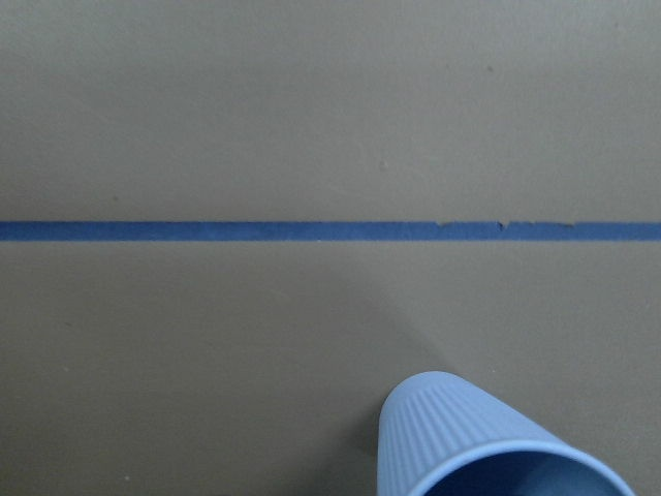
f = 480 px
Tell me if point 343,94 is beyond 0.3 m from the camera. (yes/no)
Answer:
No.
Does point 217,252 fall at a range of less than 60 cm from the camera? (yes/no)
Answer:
Yes.
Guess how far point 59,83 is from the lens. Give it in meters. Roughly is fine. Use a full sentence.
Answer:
Point 59,83 lies at roughly 0.24 m from the camera.
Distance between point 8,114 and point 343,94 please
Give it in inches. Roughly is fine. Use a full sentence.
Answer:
The real-world distance between point 8,114 and point 343,94 is approximately 7 in.
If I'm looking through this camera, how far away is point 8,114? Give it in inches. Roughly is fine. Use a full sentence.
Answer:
Point 8,114 has a depth from the camera of 9 in.
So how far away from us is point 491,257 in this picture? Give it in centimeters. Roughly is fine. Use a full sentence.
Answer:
Relative to the camera, point 491,257 sits at a depth of 25 cm.
